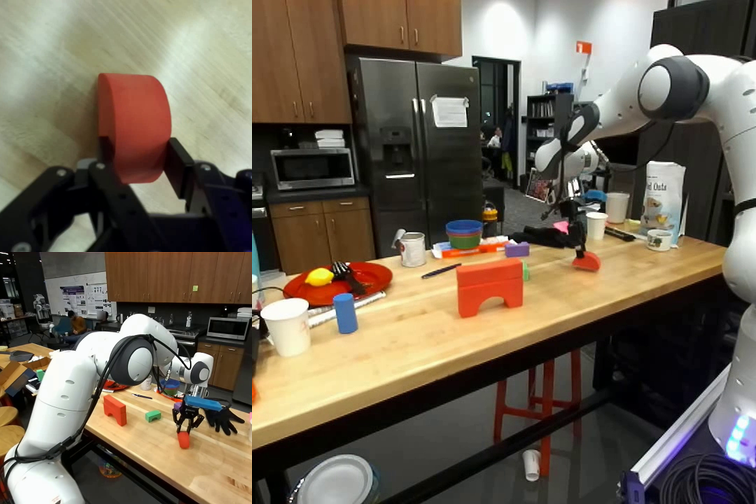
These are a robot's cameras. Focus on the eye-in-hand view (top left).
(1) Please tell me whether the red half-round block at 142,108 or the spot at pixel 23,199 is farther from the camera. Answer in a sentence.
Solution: Measured from the camera, the farther of the red half-round block at 142,108 and the spot at pixel 23,199 is the red half-round block at 142,108.
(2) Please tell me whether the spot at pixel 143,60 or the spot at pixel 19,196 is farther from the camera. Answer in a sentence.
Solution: Measured from the camera, the farther of the spot at pixel 143,60 and the spot at pixel 19,196 is the spot at pixel 143,60.
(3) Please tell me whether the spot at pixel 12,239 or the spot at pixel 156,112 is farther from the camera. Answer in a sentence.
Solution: Measured from the camera, the farther of the spot at pixel 12,239 and the spot at pixel 156,112 is the spot at pixel 156,112.
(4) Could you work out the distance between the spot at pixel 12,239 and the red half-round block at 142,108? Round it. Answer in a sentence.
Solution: The 3D distance between the spot at pixel 12,239 and the red half-round block at 142,108 comes to 11 centimeters.
